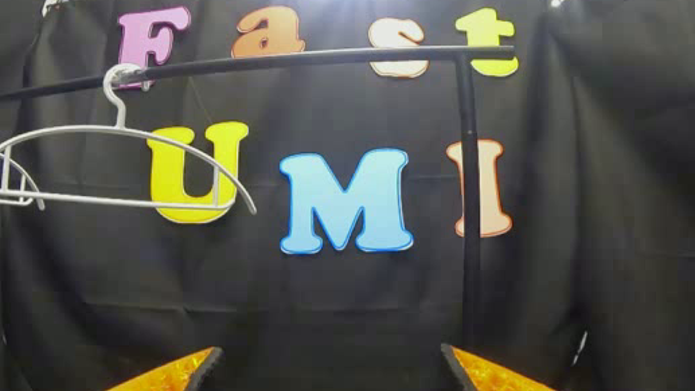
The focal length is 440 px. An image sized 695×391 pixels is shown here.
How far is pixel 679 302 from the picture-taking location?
0.682 meters

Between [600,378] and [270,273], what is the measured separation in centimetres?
92.2

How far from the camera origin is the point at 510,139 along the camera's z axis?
1135mm

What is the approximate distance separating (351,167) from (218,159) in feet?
1.190

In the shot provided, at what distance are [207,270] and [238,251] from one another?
0.098m

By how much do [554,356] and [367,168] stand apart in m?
0.804

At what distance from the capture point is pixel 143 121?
1134 mm

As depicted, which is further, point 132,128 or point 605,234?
point 132,128

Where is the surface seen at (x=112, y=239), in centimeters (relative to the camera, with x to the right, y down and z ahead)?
(-61.5, 14.0, 100.6)

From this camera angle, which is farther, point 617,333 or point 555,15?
point 555,15

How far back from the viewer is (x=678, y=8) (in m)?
0.632

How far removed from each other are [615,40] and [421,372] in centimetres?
109.1

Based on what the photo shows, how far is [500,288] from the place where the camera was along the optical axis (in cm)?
107.7

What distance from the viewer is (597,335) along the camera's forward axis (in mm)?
918

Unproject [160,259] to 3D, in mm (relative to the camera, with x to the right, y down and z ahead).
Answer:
(-477, 193, 1022)

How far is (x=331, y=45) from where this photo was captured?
120.6cm

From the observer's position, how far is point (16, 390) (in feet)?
2.713

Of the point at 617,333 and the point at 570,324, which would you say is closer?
the point at 617,333

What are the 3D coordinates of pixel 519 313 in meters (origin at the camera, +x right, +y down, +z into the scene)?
(0.464, 0.367, 1.060)

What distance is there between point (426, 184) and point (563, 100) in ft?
1.617

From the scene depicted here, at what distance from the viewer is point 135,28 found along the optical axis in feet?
3.920
